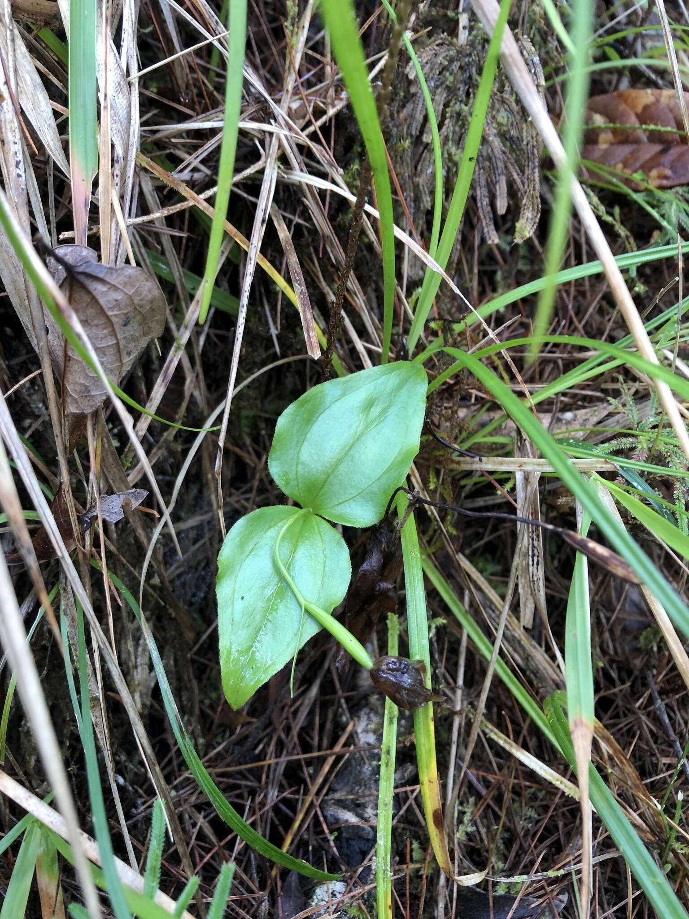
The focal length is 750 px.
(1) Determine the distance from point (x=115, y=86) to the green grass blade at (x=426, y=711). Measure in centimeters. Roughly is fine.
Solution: That's roughly 22 cm.
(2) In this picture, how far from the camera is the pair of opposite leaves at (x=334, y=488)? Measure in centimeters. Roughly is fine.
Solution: 24 cm from the camera.
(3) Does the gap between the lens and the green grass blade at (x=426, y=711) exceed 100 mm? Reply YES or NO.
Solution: YES
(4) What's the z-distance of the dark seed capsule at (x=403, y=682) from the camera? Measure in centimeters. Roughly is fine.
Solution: About 22 cm.
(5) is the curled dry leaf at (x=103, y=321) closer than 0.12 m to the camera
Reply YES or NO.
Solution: NO
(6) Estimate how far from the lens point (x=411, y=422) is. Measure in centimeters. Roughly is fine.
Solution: Roughly 22 cm from the viewpoint.
